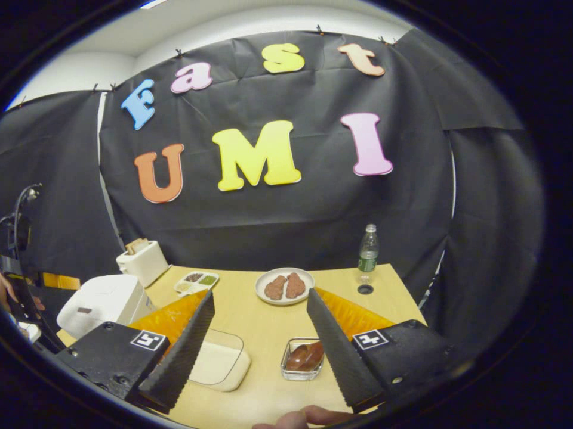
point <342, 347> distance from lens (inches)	2.7
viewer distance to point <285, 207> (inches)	30.3
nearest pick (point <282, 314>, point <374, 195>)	point <282, 314>
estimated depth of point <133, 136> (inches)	26.8
